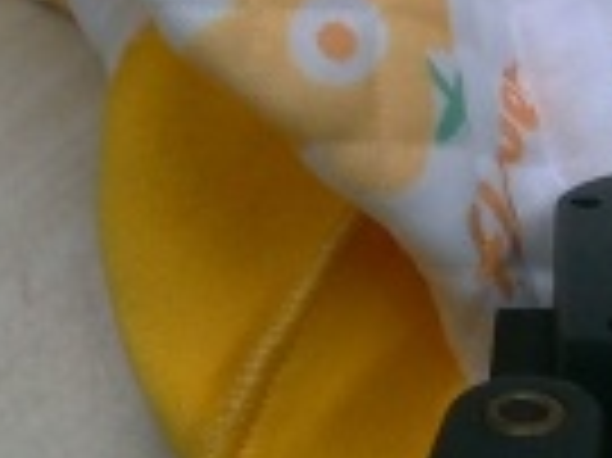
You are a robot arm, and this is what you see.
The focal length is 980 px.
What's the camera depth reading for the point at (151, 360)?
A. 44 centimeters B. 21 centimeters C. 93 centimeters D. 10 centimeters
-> D
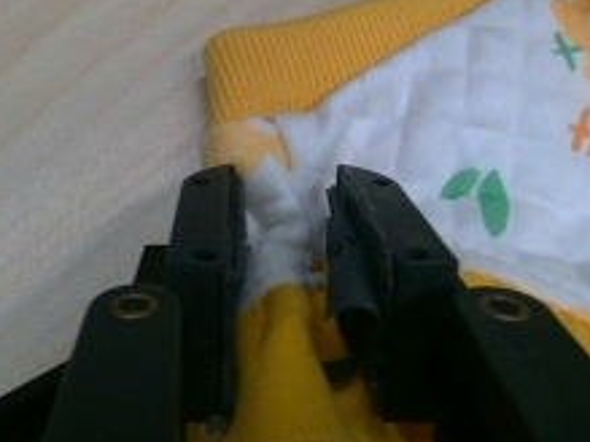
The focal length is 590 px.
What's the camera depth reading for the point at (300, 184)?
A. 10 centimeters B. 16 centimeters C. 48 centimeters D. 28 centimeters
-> A
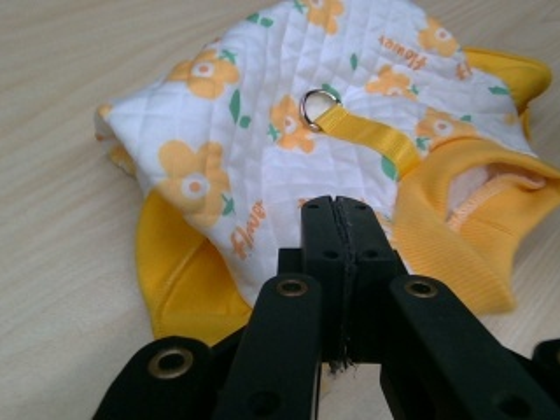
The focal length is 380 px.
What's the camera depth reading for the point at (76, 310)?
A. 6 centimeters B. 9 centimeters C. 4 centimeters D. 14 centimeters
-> D
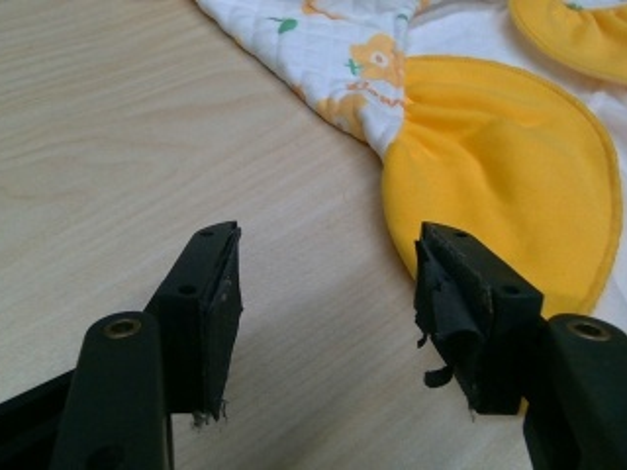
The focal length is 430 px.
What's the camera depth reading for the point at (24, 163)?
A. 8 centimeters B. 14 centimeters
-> B
